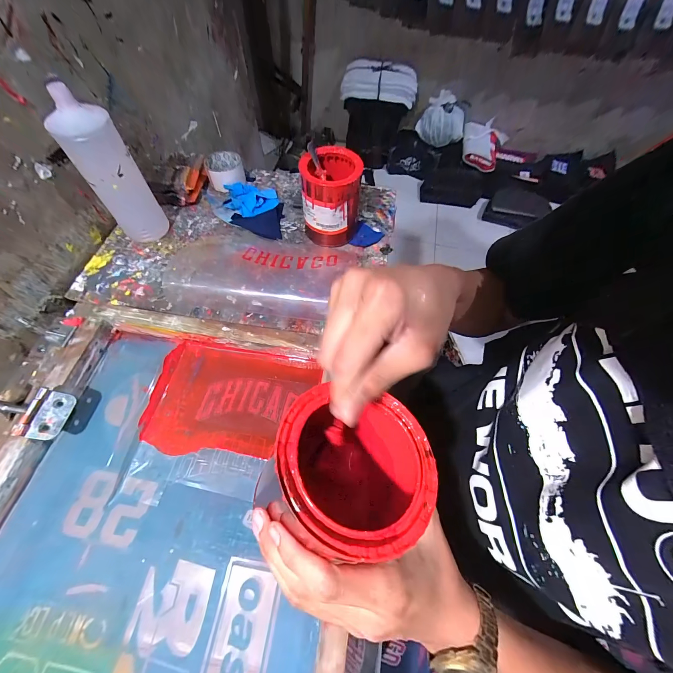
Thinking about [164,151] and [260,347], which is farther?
[164,151]

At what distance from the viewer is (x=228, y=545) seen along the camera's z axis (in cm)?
35.0

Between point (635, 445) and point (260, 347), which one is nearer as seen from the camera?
point (635, 445)

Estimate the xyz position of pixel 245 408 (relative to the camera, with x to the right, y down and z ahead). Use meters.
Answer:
(-0.135, 0.107, 0.426)

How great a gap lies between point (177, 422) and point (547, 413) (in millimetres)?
440

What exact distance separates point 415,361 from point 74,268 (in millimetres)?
660

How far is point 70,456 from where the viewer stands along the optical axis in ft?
1.278

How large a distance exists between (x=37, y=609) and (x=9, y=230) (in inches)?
19.74

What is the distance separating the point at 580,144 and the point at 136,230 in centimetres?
216.4

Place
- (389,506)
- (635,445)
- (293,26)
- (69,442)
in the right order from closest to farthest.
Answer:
(635,445) → (389,506) → (69,442) → (293,26)

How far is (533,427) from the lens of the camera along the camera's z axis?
0.782 ft

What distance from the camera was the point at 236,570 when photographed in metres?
0.339

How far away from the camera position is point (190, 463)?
0.390 m

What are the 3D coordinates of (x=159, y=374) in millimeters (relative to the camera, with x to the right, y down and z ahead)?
(-270, 58, 438)

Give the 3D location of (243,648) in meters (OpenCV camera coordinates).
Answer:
(-0.100, 0.334, 0.307)

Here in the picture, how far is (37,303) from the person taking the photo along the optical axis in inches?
19.08

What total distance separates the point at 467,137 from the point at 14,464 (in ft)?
6.892

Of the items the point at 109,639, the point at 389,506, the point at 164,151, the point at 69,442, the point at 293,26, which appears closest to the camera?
the point at 389,506

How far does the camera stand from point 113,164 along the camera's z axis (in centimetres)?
45.4

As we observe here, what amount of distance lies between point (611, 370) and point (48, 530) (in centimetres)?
59.3

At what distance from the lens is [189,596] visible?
0.327 metres

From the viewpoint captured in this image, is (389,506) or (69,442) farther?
(69,442)

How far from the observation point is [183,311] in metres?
0.508
